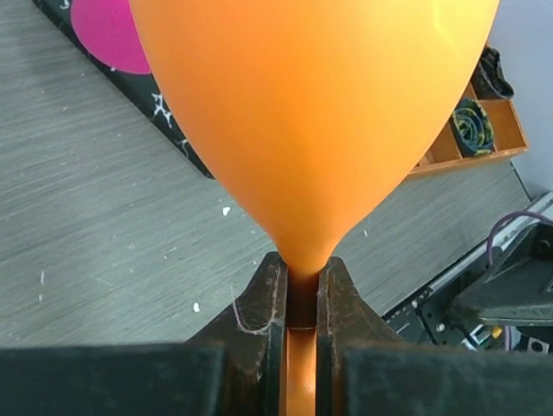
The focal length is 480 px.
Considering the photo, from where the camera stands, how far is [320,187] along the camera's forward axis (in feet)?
0.319

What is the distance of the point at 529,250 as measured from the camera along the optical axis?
22.0cm

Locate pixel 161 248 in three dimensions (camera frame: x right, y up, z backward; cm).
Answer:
(-11.2, -3.9, -47.6)

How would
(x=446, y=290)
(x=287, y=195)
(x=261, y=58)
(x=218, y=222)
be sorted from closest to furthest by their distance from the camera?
(x=261, y=58) < (x=287, y=195) < (x=218, y=222) < (x=446, y=290)

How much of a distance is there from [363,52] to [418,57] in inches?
0.43

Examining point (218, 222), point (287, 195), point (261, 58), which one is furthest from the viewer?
point (218, 222)

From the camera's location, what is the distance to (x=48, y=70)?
47.6cm

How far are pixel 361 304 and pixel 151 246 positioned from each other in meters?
0.397

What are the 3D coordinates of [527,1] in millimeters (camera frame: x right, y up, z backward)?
(395, 324, -726)

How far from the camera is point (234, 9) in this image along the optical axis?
76mm

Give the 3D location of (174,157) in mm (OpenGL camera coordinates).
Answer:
(-106, 52, -509)

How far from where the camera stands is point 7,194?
1.406 ft

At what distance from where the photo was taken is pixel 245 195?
4.12 inches

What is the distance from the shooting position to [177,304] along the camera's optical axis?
46.7 cm

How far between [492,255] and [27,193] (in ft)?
1.948

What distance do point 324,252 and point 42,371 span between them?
0.090m

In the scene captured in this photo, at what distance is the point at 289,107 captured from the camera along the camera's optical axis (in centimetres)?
8.3

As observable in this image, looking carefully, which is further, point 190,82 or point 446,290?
point 446,290

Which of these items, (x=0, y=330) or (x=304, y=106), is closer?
(x=304, y=106)

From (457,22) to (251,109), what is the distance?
0.127ft

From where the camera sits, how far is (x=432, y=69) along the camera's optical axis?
0.083 m

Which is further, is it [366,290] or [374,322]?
[366,290]

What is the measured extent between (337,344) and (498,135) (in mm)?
768
